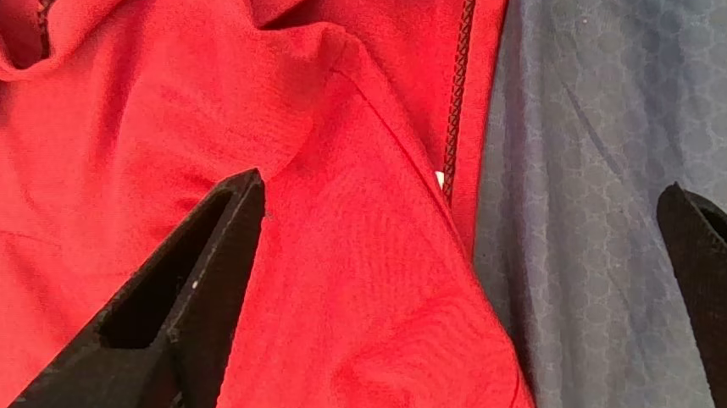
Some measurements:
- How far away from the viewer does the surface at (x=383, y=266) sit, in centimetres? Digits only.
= 16.1
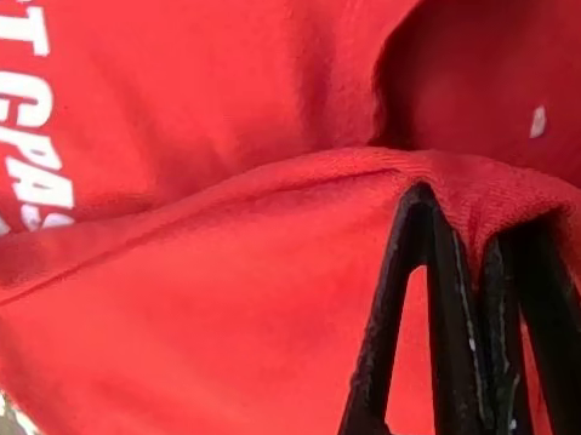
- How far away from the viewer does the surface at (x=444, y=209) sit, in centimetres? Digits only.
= 12.5
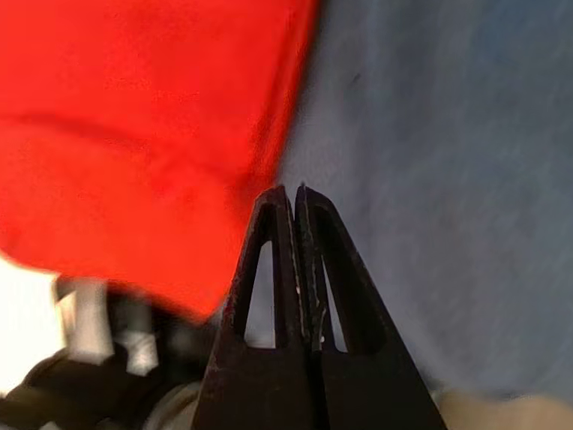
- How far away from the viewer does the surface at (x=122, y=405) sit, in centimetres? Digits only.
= 42.6
